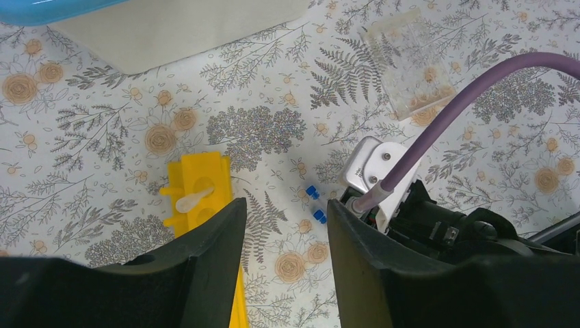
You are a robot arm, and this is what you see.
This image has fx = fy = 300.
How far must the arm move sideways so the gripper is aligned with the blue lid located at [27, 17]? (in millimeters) left: 182 mm
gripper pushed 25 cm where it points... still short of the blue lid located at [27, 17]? no
